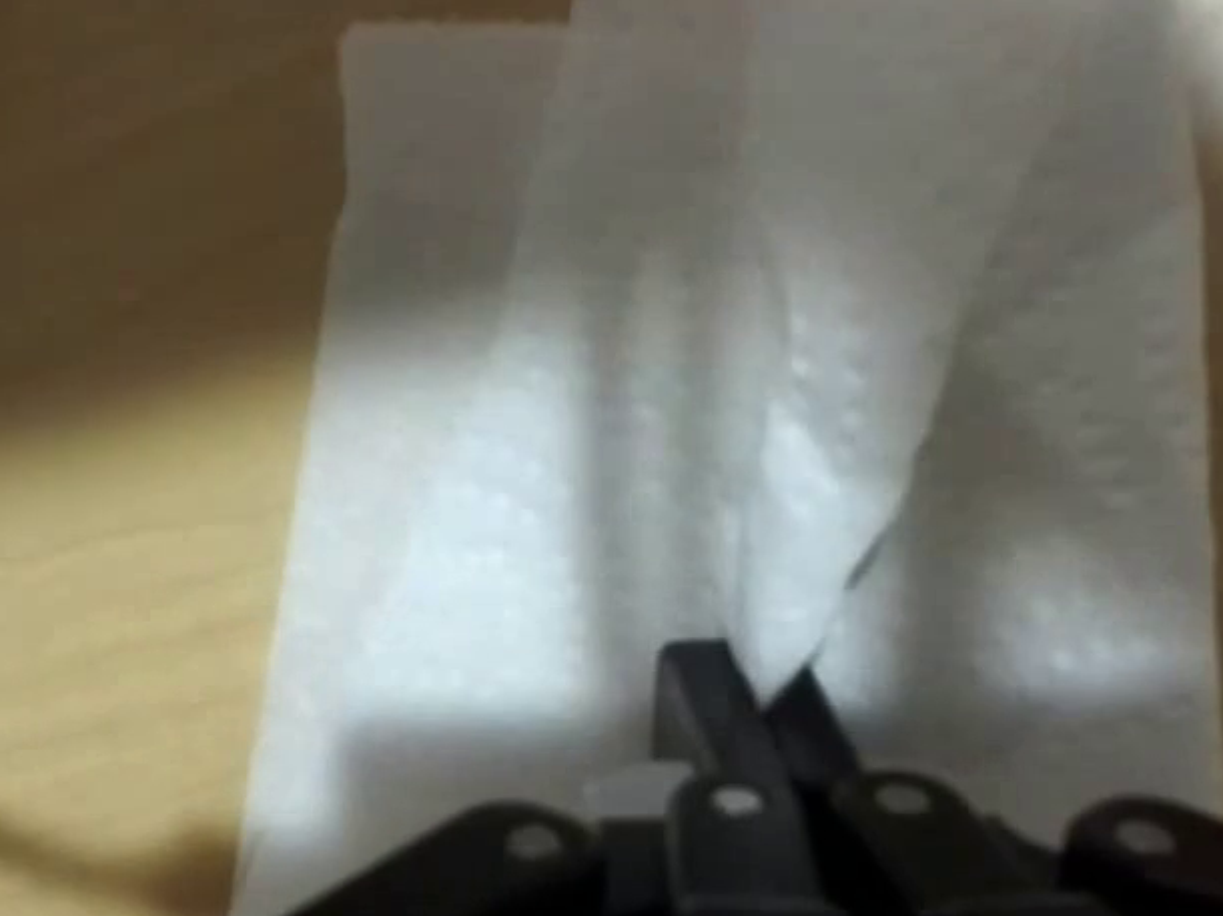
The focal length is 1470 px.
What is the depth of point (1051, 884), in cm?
11.9
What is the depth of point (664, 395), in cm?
17.3
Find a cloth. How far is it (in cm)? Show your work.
Location: (472, 526)
Edges: (310, 418), (1203, 377)
Size in pixels = sqrt((1203 - 310)**2 + (418 - 377)**2) = 894 px
Physical size ~ 10.4 cm
Distance from the camera = focal length * physical size / size in pixels = 1470 * 10.4 / 894 = 17.1 cm
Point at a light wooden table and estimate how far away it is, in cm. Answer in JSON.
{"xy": [53, 566], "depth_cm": 20.0}
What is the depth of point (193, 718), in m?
0.195
